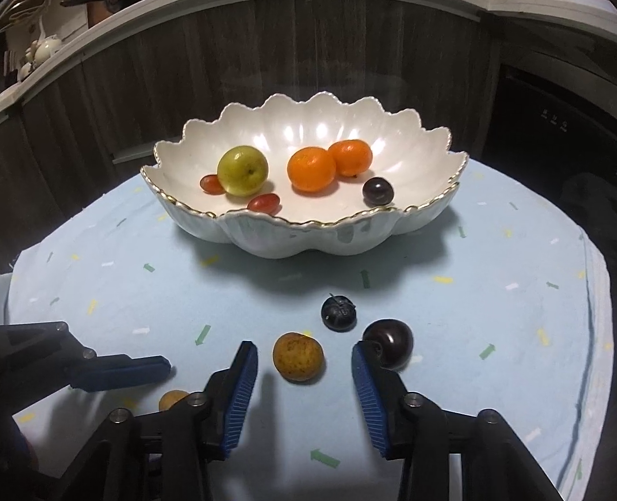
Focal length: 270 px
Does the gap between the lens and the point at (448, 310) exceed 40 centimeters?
nope

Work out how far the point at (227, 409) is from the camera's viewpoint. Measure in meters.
In camera coordinates, the point at (227, 409) has a depth of 0.068 meters.

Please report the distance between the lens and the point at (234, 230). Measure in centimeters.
From the lens, the point at (234, 230) is about 14.3 centimeters away.

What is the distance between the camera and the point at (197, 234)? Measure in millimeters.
The point at (197, 234) is at a depth of 176 millimeters.

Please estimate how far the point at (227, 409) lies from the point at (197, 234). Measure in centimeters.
The distance separating the point at (227, 409) and the point at (197, 234) is roughly 13.3 centimeters.

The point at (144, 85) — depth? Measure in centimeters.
The range from the camera to the point at (144, 85) is 47.6 centimeters.

